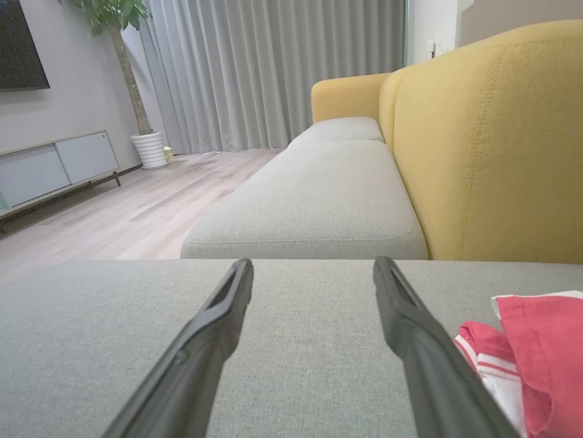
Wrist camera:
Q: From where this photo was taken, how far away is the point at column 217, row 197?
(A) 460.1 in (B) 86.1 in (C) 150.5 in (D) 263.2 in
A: B
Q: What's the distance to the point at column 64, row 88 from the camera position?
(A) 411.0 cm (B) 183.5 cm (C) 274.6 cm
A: C
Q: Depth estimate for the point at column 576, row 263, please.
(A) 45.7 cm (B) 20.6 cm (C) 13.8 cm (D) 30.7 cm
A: A
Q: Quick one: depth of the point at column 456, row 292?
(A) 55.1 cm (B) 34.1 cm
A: B
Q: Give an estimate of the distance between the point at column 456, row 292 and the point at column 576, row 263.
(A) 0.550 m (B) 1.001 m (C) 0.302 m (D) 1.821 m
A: C
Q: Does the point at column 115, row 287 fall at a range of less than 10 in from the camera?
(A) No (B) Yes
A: A
